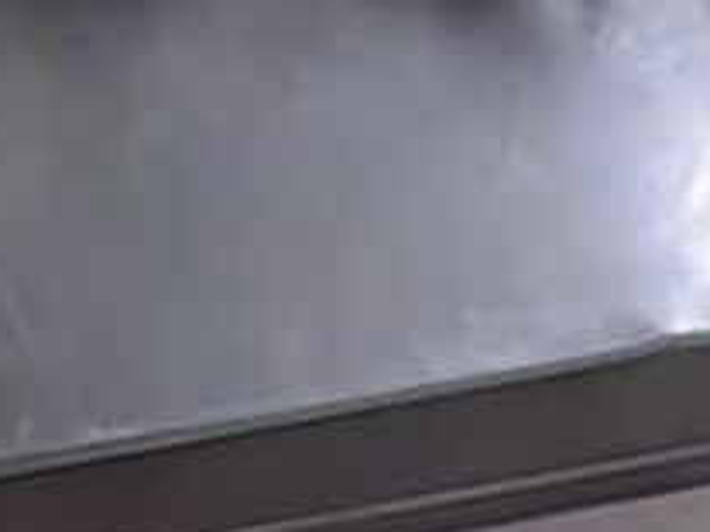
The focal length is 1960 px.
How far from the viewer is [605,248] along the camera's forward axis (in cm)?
24.0

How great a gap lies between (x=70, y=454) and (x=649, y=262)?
0.242 feet

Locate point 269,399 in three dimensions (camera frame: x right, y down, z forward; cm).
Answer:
(-1.0, 1.5, 22.1)

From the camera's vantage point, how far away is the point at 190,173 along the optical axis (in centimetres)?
23.9

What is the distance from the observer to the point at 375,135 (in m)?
0.247

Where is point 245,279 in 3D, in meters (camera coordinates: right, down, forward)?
(-0.013, 0.002, 0.229)

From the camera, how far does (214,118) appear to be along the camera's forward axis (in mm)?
245

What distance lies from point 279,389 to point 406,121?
0.045 metres

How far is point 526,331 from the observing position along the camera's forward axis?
0.230 m

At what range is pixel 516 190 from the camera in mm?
244

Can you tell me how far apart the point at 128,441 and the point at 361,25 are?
0.235ft

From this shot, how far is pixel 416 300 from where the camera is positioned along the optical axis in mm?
231

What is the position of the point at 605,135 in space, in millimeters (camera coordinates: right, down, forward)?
(32, -17, 252)

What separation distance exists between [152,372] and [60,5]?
6.0 cm

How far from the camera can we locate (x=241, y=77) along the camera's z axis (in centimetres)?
25.0

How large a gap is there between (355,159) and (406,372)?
1.26 inches

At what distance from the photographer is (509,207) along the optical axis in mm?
242
